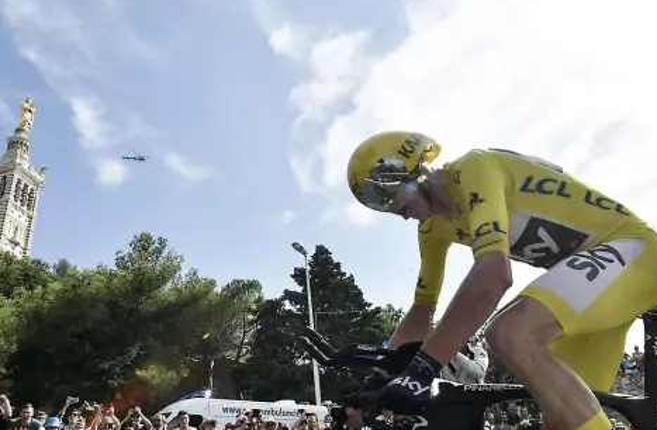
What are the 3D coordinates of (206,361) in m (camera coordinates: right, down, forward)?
(-10.01, 12.05, 48.65)

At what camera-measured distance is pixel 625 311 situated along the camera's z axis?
2423mm

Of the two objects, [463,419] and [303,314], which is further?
[303,314]

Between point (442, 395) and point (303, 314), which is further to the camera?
point (303, 314)

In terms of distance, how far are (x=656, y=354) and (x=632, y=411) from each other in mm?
310

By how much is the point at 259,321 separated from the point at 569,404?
162 ft

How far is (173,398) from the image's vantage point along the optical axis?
4404cm

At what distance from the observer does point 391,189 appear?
102 inches

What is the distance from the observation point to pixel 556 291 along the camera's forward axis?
228 centimetres

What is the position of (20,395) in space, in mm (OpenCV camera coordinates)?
(-23306, 13683, 44649)

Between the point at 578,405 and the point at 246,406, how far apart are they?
20366mm

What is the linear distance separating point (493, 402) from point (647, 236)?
3.21ft

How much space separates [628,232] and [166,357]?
47488 millimetres

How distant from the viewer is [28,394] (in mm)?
44115

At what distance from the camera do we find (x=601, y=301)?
7.65 feet

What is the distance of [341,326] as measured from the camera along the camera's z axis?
50.6m

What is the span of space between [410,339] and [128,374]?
43489mm

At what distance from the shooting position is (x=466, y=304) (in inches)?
84.9

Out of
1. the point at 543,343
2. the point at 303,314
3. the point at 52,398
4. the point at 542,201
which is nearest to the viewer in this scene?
the point at 543,343

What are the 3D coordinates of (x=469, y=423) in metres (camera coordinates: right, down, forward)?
(0.52, 0.77, 2.19)

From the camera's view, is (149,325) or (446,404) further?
(149,325)

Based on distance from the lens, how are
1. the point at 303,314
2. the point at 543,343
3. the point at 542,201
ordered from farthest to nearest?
the point at 303,314 → the point at 542,201 → the point at 543,343

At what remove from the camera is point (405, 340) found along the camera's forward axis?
290cm
